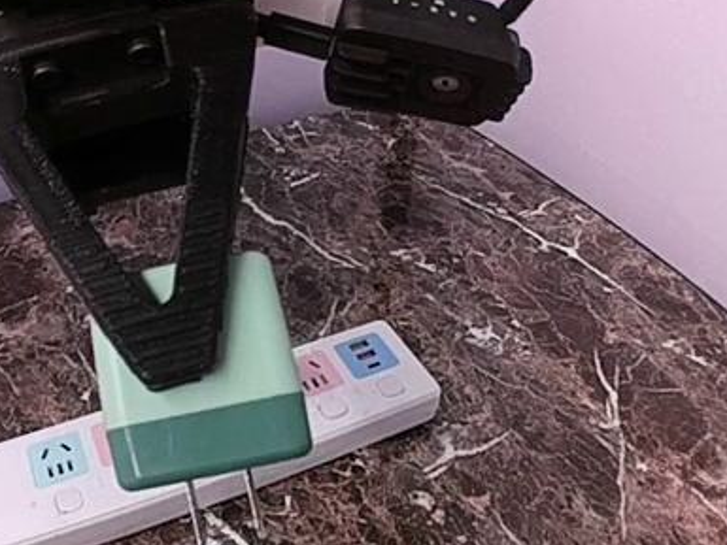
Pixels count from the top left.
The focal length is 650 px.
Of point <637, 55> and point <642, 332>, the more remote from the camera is point <637, 55>.
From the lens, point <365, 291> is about fifty-three centimetres away.
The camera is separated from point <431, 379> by forty-two centimetres.
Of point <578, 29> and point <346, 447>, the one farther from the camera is point <578, 29>.
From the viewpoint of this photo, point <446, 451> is forty-one centimetres away.
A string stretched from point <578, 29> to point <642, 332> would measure thirty-four centimetres.
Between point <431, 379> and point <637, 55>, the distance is forty-two centimetres.
